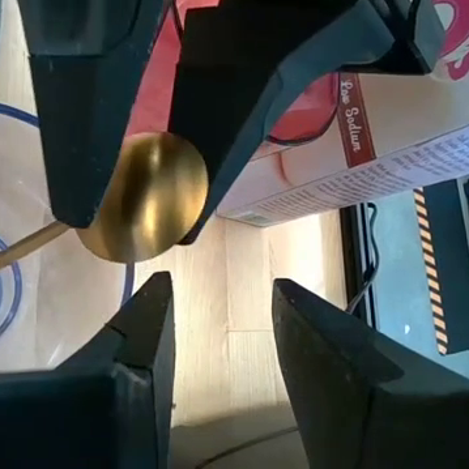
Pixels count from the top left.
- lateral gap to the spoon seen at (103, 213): Left: 3.2cm.
